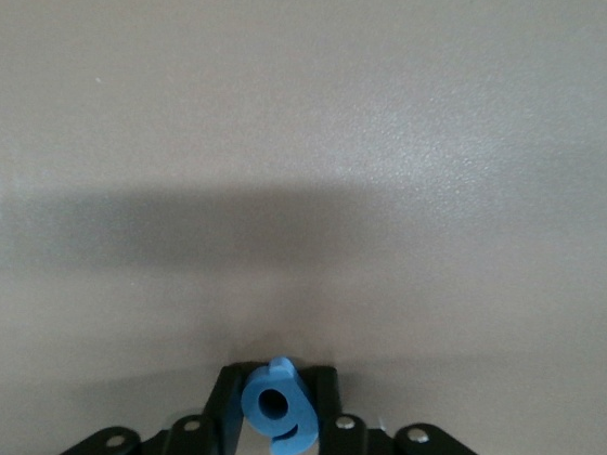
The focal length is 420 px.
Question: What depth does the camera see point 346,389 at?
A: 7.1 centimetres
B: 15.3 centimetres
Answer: B

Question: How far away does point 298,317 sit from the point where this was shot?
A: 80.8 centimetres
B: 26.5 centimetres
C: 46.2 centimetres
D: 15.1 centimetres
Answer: D

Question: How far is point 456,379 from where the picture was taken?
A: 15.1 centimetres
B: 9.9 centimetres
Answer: A

